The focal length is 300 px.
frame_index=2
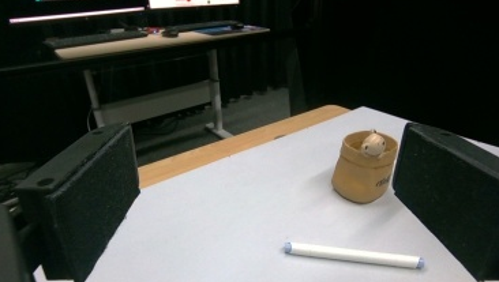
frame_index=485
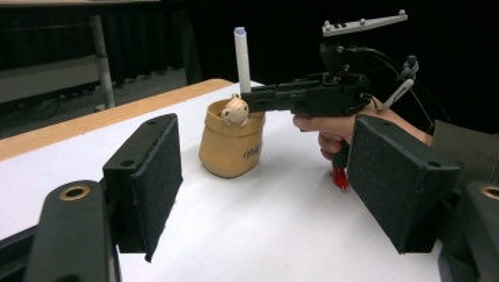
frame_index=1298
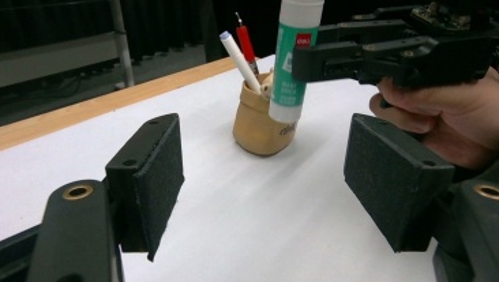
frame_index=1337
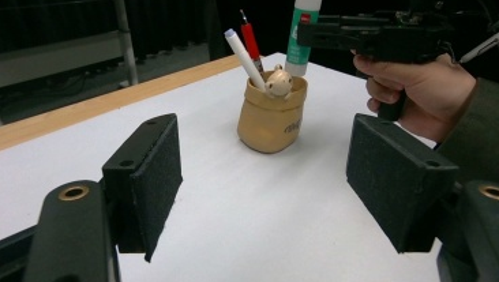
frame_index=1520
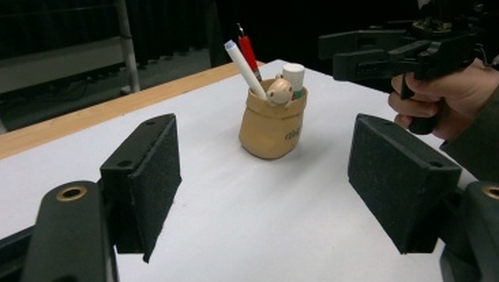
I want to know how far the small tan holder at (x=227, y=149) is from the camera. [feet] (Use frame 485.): 1.2
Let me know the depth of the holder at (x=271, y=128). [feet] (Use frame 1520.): 1.2
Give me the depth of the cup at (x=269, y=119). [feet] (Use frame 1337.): 1.1
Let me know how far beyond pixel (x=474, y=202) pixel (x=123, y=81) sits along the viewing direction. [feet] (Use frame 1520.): 7.0
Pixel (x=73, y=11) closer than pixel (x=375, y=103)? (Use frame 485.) no
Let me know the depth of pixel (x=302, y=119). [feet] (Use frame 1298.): 1.5
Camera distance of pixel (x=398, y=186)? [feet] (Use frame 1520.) 0.3
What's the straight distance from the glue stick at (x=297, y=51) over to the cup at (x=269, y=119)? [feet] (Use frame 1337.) 0.3
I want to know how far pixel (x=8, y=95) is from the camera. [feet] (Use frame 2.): 5.0
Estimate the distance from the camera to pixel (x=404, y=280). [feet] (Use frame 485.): 0.9
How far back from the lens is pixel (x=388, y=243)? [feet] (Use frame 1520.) 0.9
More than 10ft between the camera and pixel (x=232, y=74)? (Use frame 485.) no
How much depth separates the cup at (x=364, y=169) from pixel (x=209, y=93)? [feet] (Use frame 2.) 5.5
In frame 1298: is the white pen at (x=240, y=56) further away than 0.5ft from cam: yes
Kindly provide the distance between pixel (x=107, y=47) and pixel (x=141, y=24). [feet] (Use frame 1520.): 2.1
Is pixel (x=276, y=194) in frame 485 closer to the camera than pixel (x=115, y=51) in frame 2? yes
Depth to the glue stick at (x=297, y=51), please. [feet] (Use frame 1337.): 1.1
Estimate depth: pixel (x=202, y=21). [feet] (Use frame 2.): 7.5
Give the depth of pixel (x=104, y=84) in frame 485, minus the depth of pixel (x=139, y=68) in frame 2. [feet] -1.0
